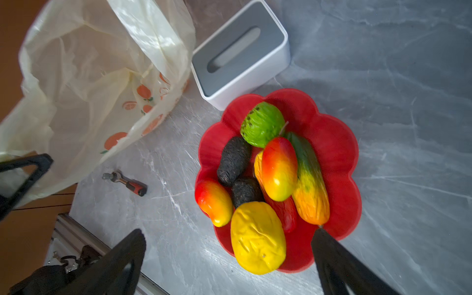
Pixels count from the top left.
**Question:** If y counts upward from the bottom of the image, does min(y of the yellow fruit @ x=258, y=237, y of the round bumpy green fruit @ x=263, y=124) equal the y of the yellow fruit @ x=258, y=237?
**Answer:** Yes

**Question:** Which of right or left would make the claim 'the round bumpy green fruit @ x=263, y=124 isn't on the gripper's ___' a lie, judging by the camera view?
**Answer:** Right

